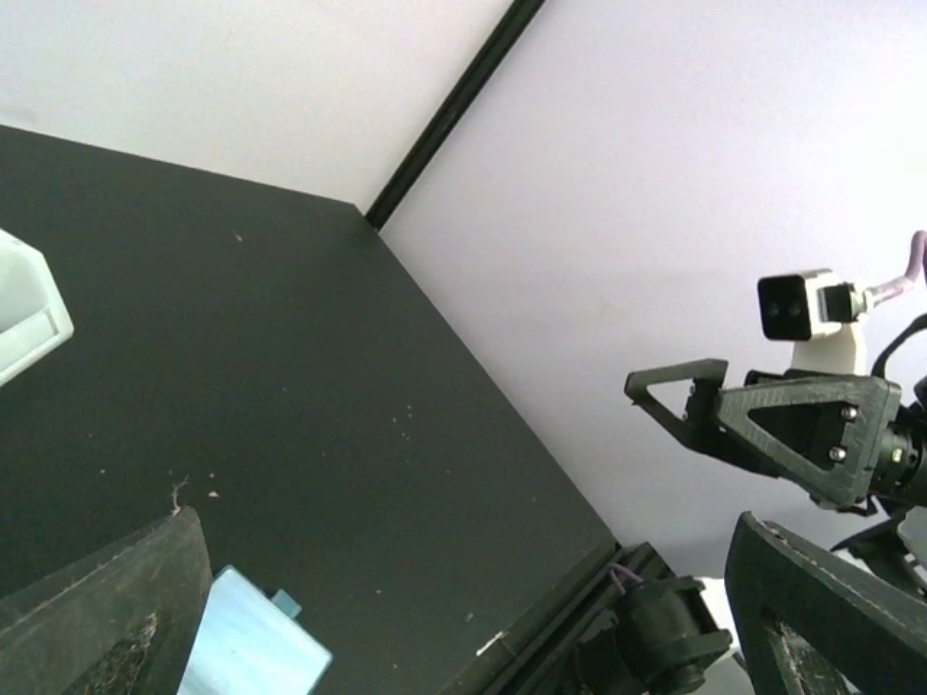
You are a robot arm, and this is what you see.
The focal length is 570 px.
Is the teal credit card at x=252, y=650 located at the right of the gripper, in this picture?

No

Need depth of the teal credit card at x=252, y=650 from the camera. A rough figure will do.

About 37 cm

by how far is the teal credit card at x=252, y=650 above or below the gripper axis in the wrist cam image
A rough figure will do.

27 cm down

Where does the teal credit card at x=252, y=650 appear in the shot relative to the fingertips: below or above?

Below

